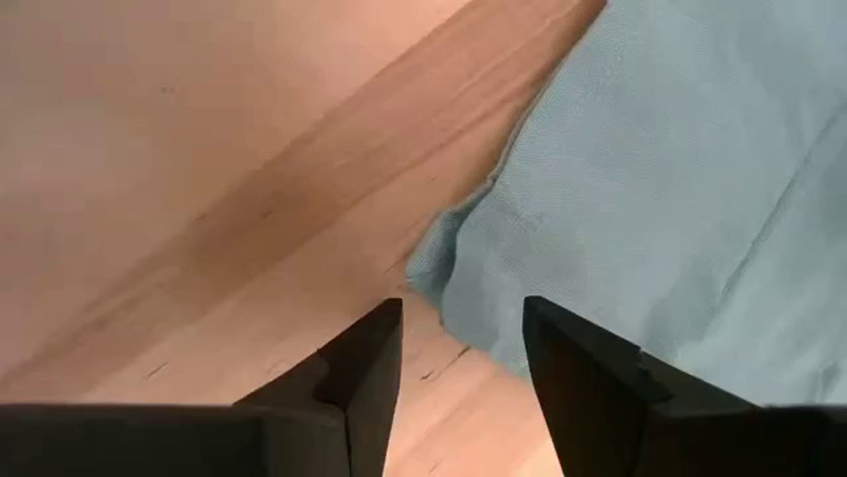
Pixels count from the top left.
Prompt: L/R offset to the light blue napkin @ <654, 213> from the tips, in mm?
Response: 62mm right

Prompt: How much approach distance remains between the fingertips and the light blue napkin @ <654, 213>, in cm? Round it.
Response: Approximately 3cm

